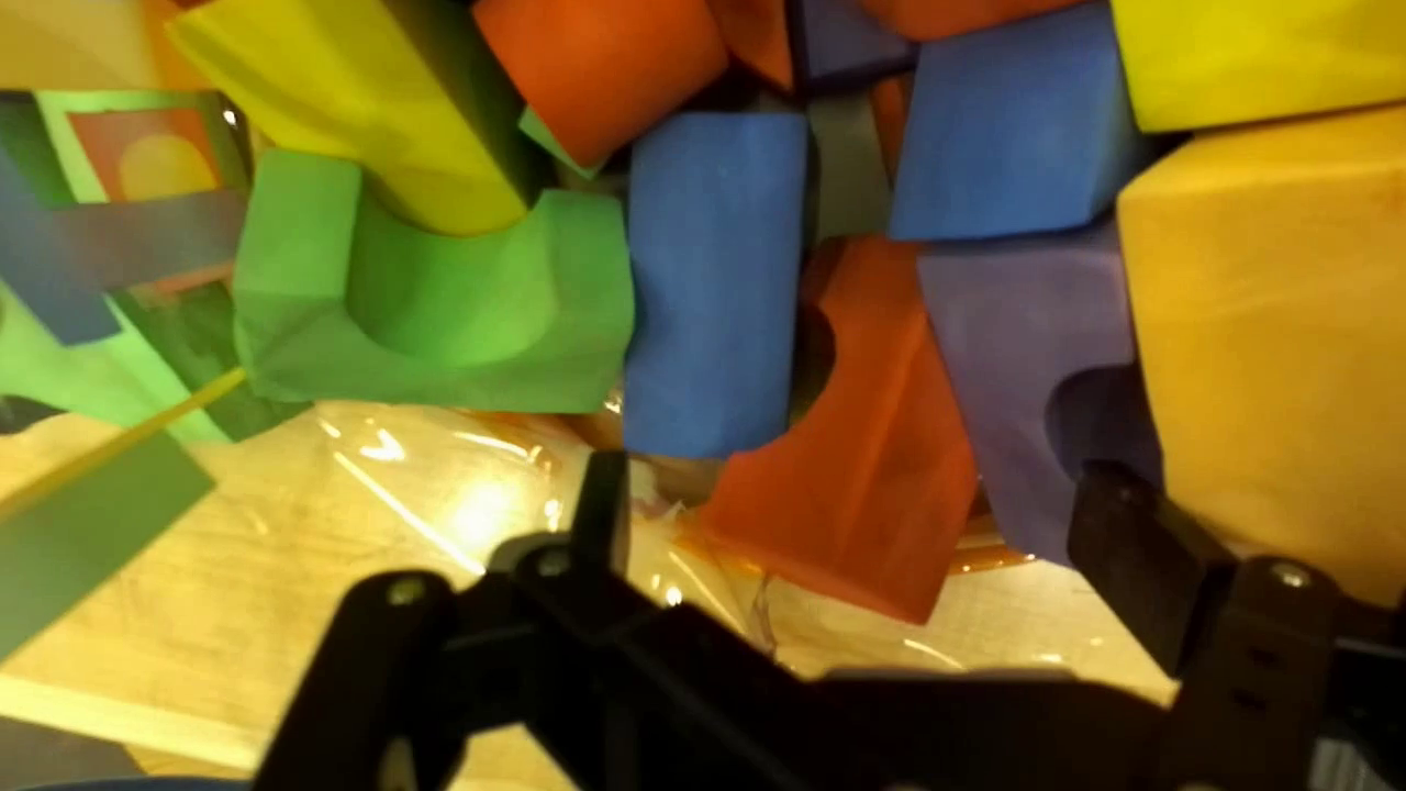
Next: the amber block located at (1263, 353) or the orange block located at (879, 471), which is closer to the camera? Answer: In this photo, of the amber block located at (1263, 353) and the orange block located at (879, 471), the one closer to the camera is the amber block.
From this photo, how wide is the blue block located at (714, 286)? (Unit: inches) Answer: Edge to edge, the blue block located at (714, 286) spans 1.3 inches.
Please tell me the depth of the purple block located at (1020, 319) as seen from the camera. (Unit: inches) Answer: In camera coordinates, the purple block located at (1020, 319) has a depth of 5.5 inches.
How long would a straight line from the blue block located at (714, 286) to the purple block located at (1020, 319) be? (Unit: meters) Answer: The estimated distance from the purple block located at (1020, 319) to the blue block located at (714, 286) is 0.058 meters.
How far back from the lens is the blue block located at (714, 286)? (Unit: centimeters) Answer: In camera coordinates, the blue block located at (714, 286) has a depth of 16.1 centimeters.
